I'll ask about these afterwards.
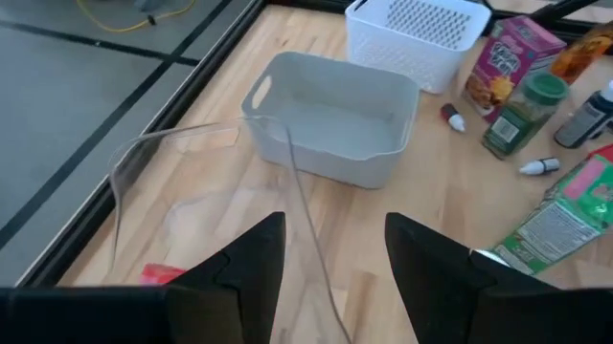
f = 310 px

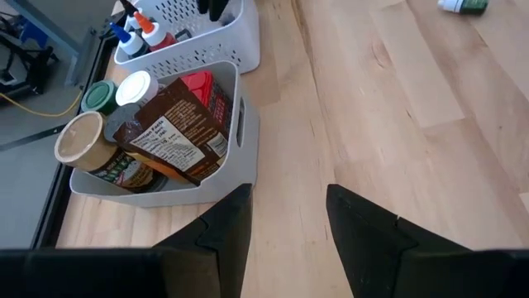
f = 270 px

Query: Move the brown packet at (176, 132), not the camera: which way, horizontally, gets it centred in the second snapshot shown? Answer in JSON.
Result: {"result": "right"}
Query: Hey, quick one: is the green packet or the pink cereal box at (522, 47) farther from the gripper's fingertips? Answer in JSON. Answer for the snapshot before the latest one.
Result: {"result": "pink cereal box"}
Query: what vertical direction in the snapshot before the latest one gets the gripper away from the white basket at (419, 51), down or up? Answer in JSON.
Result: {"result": "down"}
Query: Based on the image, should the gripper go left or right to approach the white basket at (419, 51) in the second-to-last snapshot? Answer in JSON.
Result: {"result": "right"}
